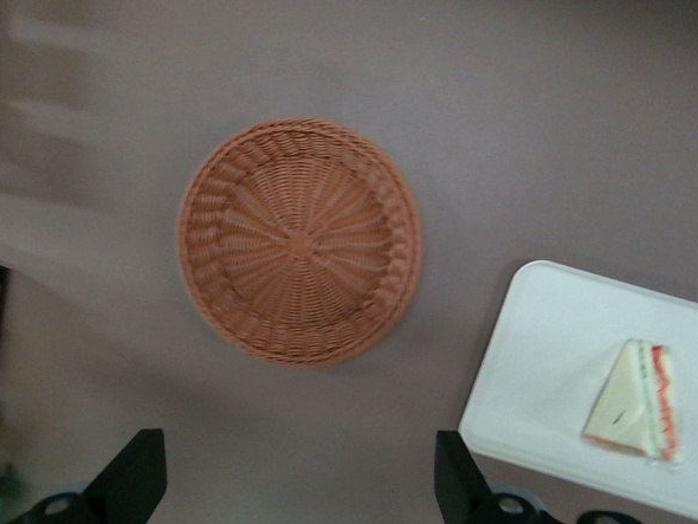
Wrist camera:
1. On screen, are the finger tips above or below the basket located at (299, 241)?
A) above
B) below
B)
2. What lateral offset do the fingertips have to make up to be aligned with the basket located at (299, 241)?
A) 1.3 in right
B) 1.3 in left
B)
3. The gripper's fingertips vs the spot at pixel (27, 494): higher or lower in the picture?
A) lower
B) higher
B)
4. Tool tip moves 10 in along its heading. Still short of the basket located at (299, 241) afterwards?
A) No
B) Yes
B)
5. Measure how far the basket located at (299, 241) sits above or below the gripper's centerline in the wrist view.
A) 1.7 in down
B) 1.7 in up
B)
